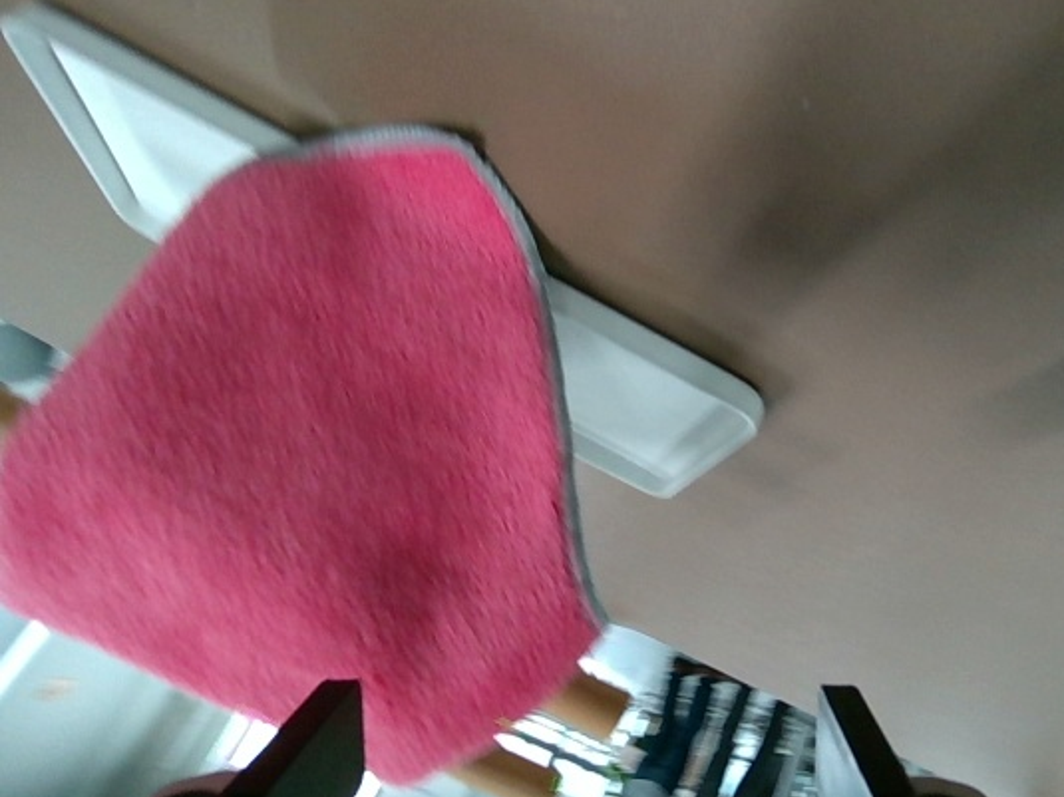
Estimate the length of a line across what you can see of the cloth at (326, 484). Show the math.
Actual span ≈ 16.4 cm
Edges: (226, 704), (476, 158)
Span in the image = √((476 − 226)² + (704 − 158)²) = 601 px
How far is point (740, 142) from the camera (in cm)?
15.1
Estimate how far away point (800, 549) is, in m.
0.329
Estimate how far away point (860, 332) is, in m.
0.187
